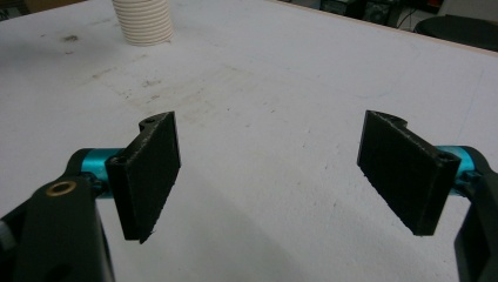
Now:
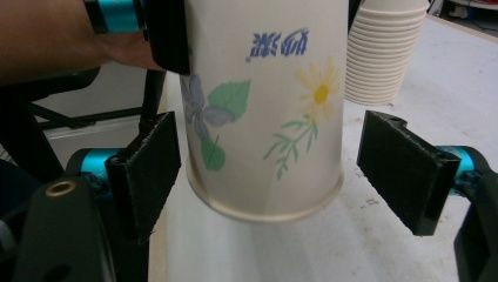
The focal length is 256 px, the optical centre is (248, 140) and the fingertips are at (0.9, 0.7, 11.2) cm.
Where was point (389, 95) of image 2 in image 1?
[166, 33]
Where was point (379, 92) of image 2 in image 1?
[156, 31]
